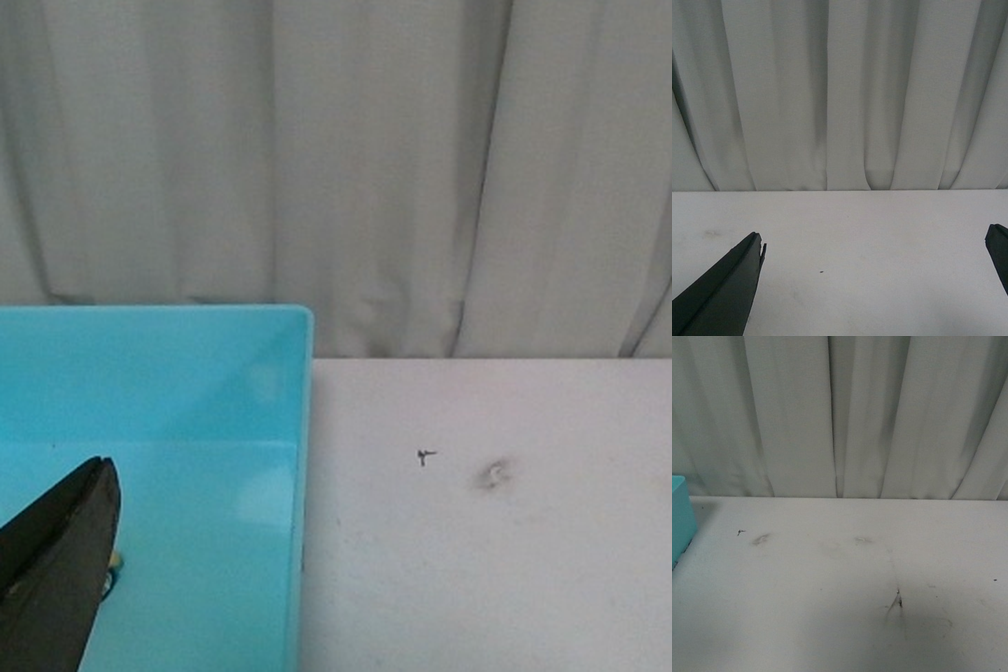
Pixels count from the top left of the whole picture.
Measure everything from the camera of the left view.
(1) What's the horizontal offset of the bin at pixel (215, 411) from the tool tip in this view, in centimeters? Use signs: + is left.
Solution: +8.9
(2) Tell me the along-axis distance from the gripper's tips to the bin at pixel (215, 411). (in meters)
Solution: 0.301
